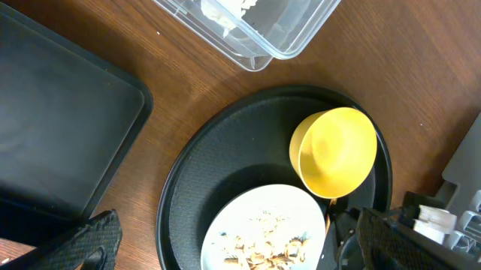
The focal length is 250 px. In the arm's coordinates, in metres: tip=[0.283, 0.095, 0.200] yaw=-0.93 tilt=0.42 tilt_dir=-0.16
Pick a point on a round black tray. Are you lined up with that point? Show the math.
Round black tray: pixel (233, 160)
Where the gripper would land: (186, 135)
Offset right in the image ≈ 0.059 m
Offset up in the image ≈ -0.035 m
Image right, in the arm's axes = (cos(yaw), sin(yaw)) = (cos(-0.93), sin(-0.93)) = (0.598, -0.802)
Image up, in the arm's axes = (-sin(yaw), cos(yaw)) = (0.802, 0.598)
Move = offset right × image right + offset up × image up = 0.059 × (0.598, -0.802) + (-0.035) × (0.802, 0.598) = (0.007, -0.068) m
New position = tip + move = (0.283, 0.095) + (0.007, -0.068) = (0.290, 0.027) m
Distance to move = √(0.007² + (-0.068)²) = 0.068 m
Lined up (within 0.02 m)? 0.068 ≥ 0.02, so no
